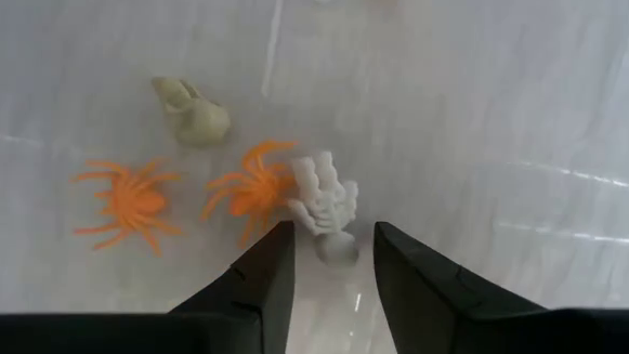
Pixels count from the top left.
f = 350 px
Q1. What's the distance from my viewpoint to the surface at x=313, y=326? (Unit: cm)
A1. 12 cm

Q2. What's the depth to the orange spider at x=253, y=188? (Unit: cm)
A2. 11 cm

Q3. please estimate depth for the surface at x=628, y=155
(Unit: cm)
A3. 12 cm

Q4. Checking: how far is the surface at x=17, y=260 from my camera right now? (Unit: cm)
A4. 11 cm

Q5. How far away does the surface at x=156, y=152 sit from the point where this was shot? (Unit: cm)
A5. 11 cm

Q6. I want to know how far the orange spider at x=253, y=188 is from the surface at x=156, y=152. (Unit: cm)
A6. 3 cm

